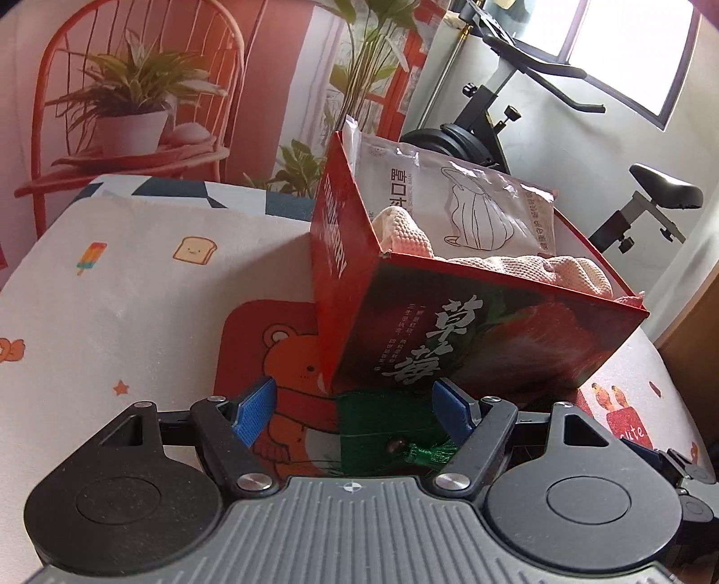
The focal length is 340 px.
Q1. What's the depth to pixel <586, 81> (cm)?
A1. 81.6 cm

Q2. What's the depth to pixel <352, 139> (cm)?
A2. 29.7 cm

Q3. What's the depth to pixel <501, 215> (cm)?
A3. 33.7 cm

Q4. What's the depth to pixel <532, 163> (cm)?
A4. 110.0 cm

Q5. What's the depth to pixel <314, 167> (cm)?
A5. 80.3 cm

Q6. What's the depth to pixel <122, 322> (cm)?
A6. 23.0 cm

